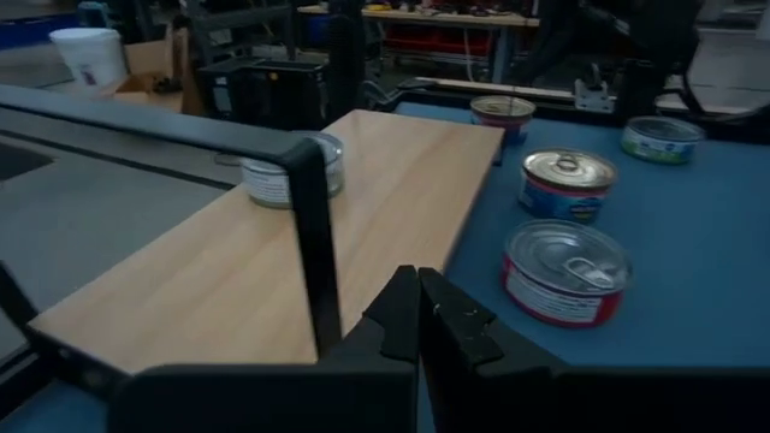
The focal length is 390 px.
**Question:** How far is the pull-tab lid at [566, 254] laterally from where the fingertips are? Use cm. Digits only. Positive means left.
**Answer:** -11.6

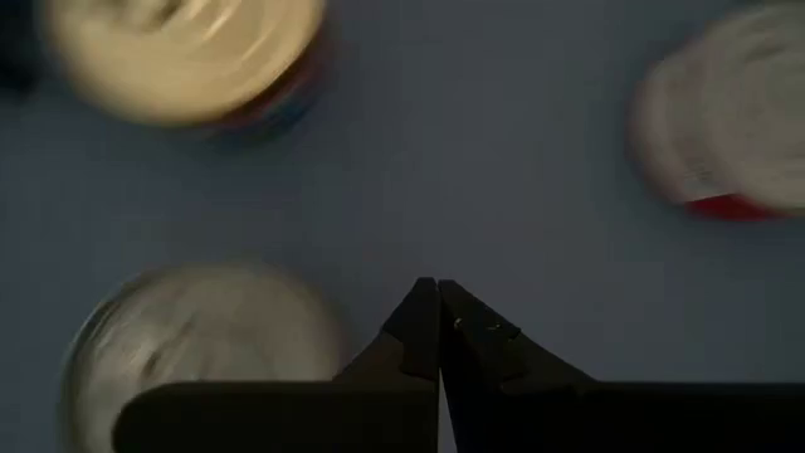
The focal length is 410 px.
**Question:** How far is the pull-tab lid at [171, 61] laterally from where the fingertips are? Use cm. Digits only. Use signs: + is left.
**Answer:** 8.0

